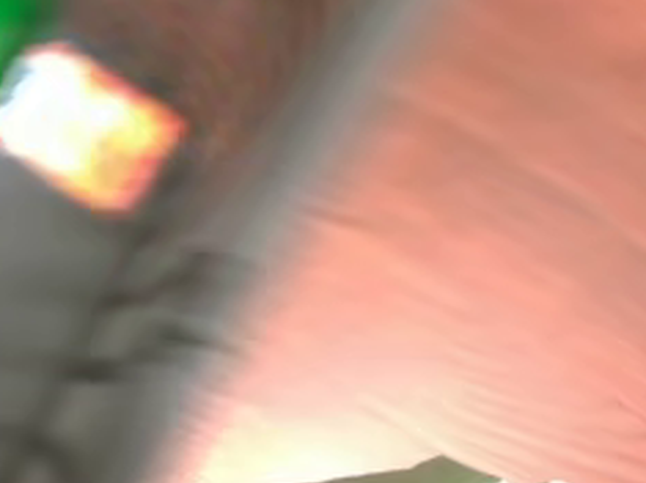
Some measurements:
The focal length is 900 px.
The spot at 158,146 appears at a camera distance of 42.4 cm.
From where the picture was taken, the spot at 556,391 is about 50.9 cm away.
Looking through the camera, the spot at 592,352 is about 52.0 cm away.
